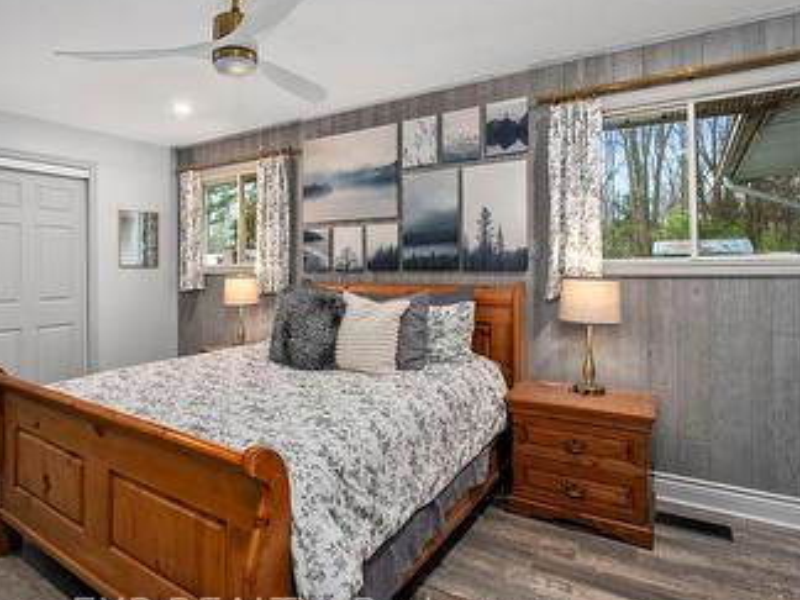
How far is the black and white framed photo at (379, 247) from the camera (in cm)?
399.6
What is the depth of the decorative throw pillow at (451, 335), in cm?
308.0
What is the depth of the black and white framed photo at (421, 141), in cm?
378.1
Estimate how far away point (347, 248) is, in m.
4.152
